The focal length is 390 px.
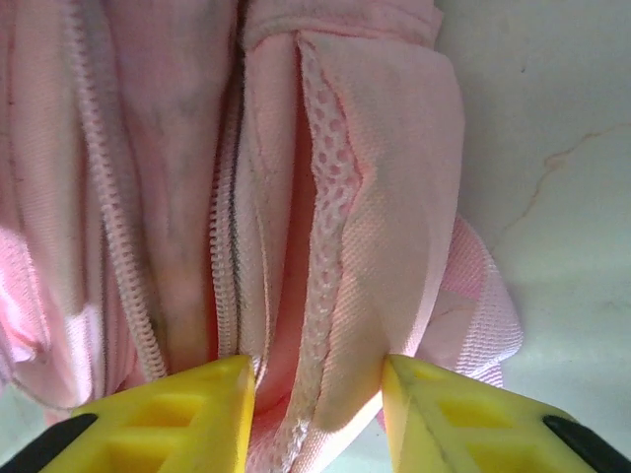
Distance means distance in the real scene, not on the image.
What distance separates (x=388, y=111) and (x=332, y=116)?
12 mm

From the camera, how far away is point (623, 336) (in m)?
0.098

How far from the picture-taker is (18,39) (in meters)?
0.081

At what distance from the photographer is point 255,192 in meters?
0.078

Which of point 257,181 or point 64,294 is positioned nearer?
point 257,181

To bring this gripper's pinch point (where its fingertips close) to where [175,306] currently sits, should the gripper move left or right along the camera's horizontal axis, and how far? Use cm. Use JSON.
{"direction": "left", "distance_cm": 3.4}

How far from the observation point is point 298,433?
0.298ft

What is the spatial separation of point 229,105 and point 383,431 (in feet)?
0.429

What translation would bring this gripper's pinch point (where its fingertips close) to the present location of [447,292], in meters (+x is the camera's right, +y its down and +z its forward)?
(0.040, -0.016, 0.026)

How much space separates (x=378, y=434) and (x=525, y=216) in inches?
3.93

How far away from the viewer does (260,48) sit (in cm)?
6.9

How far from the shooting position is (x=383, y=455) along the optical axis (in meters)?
0.151

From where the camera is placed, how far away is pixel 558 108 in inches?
3.69

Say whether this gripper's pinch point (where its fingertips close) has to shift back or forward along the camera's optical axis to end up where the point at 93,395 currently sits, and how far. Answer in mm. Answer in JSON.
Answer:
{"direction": "forward", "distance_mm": 28}

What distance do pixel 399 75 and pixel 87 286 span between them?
9.3 centimetres

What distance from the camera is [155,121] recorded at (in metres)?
0.077

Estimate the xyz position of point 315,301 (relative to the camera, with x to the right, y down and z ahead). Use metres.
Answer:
(0.001, 0.013, 0.079)

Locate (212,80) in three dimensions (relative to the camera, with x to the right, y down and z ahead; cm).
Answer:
(-2.0, -3.1, 7.6)

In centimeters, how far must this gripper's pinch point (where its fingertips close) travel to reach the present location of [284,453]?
2.1

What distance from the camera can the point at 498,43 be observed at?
9.7 cm

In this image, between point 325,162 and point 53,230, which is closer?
point 325,162

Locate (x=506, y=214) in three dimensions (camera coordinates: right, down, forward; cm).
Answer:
(5.3, -0.6, 10.6)

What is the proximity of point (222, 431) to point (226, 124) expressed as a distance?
2.35 inches

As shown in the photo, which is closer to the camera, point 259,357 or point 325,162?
point 325,162

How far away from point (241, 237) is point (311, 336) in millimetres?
26
